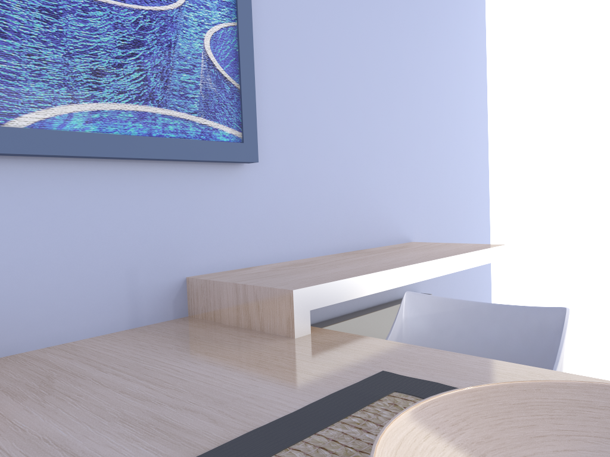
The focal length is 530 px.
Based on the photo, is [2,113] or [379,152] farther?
[379,152]

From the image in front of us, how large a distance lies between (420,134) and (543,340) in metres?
1.55

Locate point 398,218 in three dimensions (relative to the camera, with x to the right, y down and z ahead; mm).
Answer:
(437, -49, 2477)

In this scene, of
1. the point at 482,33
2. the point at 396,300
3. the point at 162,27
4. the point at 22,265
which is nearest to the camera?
the point at 22,265

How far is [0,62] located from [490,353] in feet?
4.49

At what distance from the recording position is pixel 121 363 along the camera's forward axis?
45.8 inches

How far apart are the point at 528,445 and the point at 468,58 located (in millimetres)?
2733

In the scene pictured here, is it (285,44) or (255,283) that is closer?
(255,283)

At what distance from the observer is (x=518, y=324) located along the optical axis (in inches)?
52.2

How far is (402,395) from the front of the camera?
35.8 inches

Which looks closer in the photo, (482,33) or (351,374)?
(351,374)

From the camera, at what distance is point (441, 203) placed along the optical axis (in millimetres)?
2769

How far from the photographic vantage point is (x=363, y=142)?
227 cm

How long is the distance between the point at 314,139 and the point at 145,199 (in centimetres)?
77

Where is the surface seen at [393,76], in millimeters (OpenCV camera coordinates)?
(409, -703, 2440)

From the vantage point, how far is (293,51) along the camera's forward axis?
1962mm

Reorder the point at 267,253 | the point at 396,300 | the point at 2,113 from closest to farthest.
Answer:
the point at 2,113 → the point at 267,253 → the point at 396,300

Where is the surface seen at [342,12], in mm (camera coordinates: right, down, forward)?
(155, -889, 2168)

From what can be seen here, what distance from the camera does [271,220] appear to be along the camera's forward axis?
6.19ft

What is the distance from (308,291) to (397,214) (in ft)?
4.00

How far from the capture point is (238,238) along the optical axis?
5.83 feet

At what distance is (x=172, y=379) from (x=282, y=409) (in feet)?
0.92

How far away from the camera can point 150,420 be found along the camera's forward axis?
85cm
